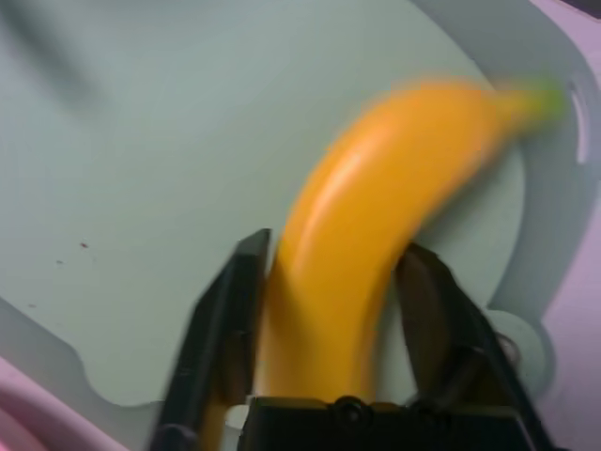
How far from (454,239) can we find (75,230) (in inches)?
5.88

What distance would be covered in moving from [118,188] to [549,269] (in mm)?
163

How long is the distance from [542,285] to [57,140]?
0.194m

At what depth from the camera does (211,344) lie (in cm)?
7.6

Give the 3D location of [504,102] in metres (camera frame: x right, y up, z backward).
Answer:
(0.068, 0.041, -0.122)

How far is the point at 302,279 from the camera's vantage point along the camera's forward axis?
4.11 inches

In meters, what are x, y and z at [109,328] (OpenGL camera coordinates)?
(-0.077, -0.041, -0.150)

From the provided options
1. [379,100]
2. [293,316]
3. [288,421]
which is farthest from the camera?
[379,100]

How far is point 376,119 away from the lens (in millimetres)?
105

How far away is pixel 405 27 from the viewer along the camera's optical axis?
13.0 centimetres

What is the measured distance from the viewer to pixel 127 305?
14.9 centimetres

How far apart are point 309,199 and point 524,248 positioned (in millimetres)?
79

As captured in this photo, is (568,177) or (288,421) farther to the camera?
(568,177)

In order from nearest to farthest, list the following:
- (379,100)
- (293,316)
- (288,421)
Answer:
(288,421) → (293,316) → (379,100)

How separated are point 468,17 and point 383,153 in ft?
0.222

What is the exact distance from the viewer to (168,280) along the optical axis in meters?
0.146

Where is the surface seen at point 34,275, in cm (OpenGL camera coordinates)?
(-11.1, -2.0, -15.5)

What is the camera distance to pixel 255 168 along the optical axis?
140 mm

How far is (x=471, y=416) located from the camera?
0.197 feet

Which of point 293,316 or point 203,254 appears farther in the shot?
point 203,254

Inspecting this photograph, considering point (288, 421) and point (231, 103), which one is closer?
point (288, 421)

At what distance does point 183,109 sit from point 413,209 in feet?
0.316

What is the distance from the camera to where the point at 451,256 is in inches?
5.28
